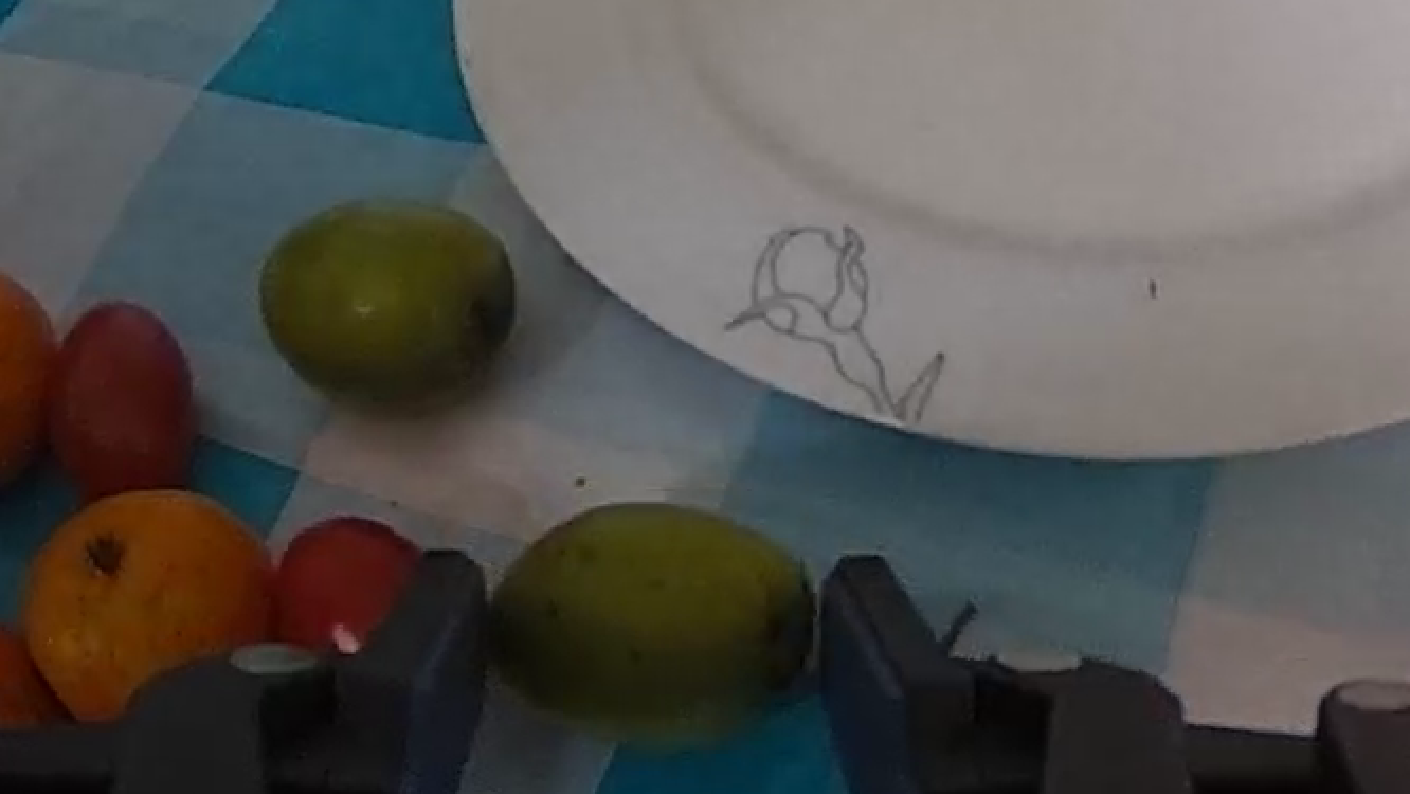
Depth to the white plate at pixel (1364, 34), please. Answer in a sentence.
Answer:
The camera is separated from the white plate at pixel (1364, 34) by 20.0 cm.
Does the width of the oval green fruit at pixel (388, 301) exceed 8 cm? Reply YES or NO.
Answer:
NO
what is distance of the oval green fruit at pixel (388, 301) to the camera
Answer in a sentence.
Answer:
From the viewpoint of this photo, the oval green fruit at pixel (388, 301) is 19.3 cm away.
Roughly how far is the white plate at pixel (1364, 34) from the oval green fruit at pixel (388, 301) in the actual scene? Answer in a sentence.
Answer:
From the white plate at pixel (1364, 34) to the oval green fruit at pixel (388, 301) it is 13.5 cm.
